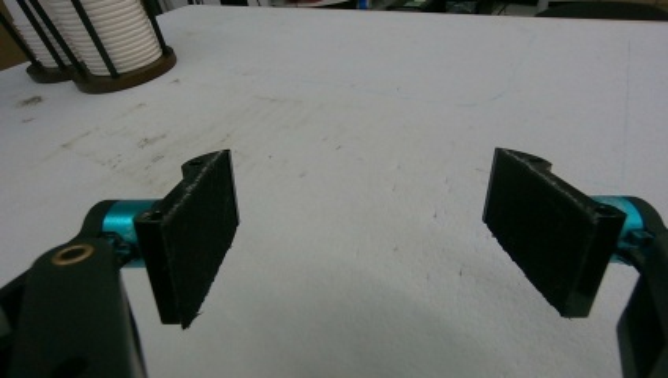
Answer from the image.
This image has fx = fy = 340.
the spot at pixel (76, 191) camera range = 22.0 cm
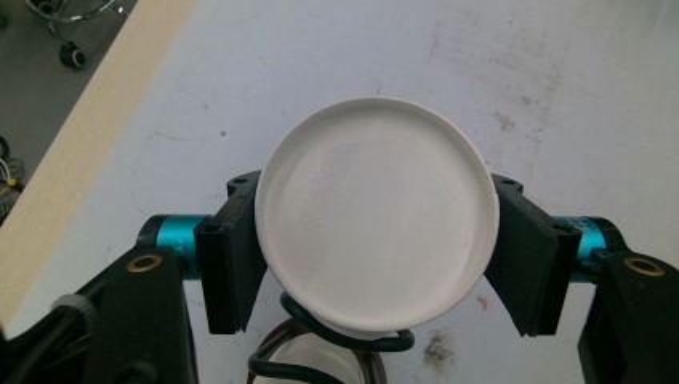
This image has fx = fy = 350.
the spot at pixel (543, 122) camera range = 31.5 cm
